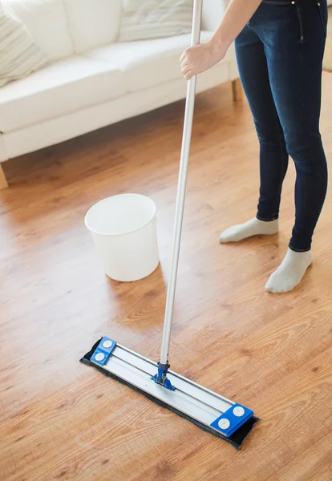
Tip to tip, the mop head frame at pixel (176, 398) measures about 0.54 meters.
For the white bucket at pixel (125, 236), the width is 0.23 meters.
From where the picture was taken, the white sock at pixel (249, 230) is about 2.88 meters away.
